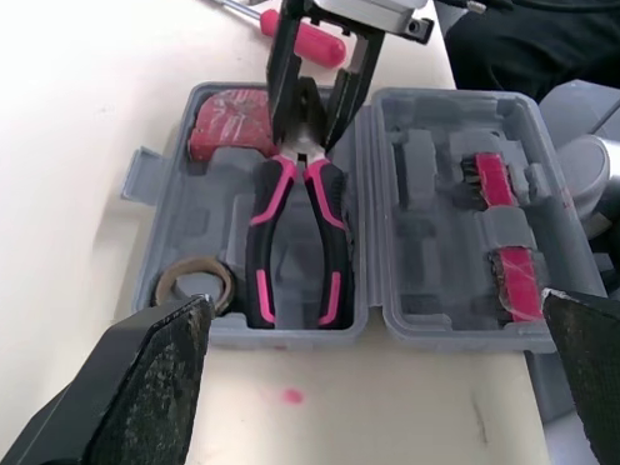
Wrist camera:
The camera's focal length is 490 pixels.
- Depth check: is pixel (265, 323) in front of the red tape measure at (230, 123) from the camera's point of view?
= Yes
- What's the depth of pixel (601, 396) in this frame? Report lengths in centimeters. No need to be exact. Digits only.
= 8
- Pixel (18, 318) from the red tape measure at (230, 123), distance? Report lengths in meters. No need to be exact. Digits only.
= 0.17
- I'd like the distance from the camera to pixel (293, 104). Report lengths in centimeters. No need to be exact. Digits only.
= 28
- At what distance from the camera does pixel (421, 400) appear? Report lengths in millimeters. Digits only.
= 229
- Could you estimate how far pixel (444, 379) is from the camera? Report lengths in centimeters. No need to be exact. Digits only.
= 24
